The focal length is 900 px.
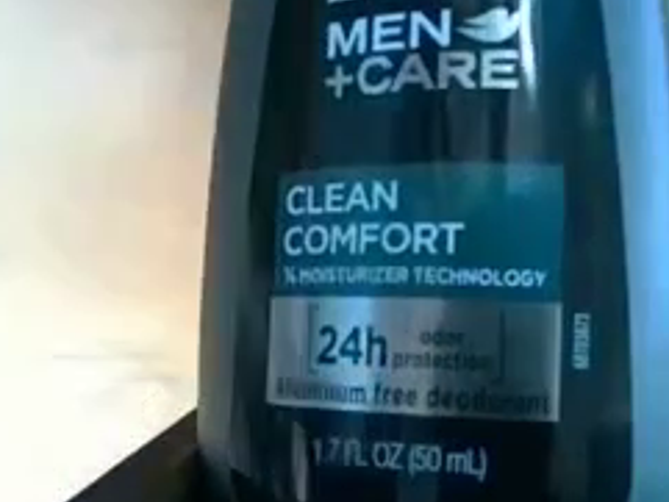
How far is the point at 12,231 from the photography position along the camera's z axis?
0.485 ft

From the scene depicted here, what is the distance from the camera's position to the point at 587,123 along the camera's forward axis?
0.07 meters

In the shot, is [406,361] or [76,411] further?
[76,411]

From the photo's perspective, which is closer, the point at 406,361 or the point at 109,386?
the point at 406,361

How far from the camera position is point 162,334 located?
15.4 cm

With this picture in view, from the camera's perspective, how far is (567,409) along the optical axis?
6.9cm

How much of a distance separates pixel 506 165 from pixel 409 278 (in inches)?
0.45

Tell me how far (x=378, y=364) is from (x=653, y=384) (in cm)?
2.2

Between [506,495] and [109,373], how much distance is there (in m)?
0.10

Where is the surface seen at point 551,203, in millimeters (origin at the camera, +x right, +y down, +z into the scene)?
(17, -4, 70)

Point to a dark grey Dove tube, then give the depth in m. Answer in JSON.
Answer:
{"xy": [420, 217], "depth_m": 0.071}

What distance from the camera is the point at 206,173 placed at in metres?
0.15

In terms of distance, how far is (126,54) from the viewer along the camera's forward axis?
0.465ft

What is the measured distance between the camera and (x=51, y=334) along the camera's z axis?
0.15m

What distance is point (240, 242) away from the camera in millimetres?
78

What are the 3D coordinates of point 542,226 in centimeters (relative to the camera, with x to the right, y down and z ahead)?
(1.6, -0.2, 6.9)

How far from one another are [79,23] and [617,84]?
0.310 ft
